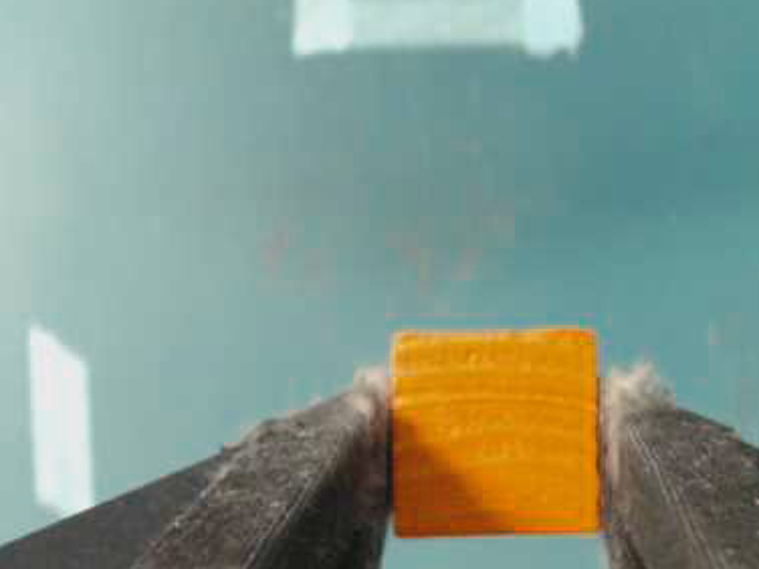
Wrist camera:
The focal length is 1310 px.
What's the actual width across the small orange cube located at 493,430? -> That'd be about 2.2 centimetres.
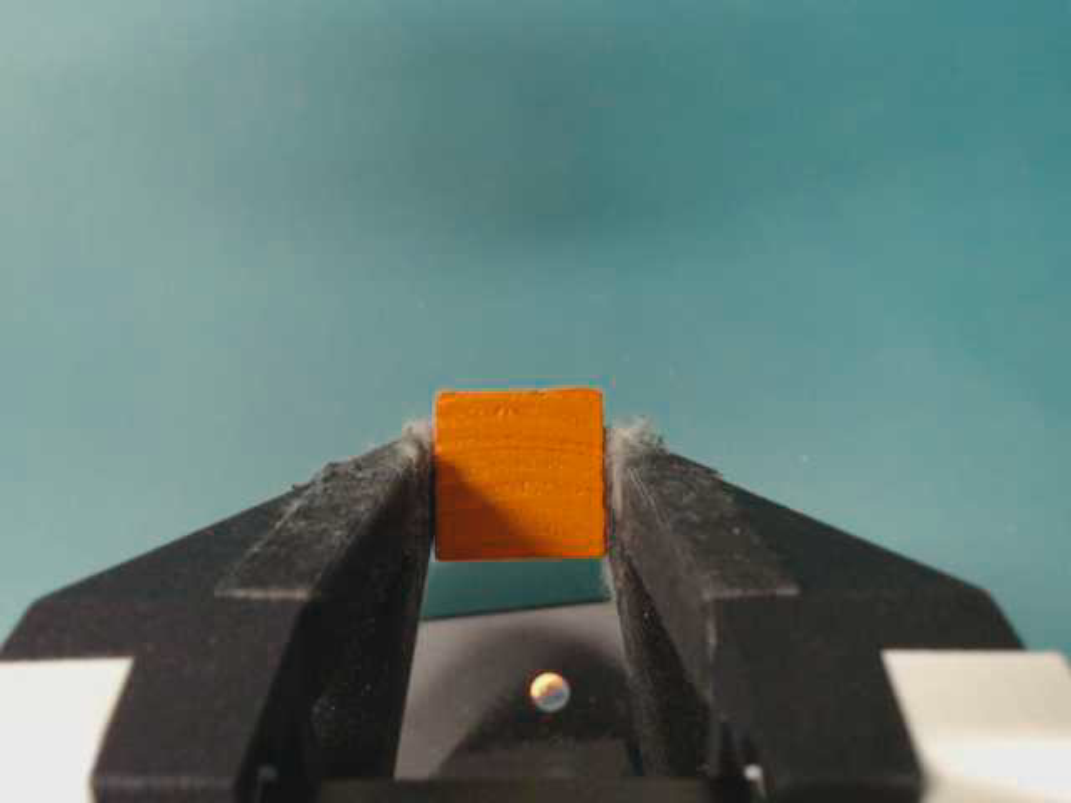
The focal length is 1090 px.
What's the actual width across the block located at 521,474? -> That'd be about 2.2 centimetres.
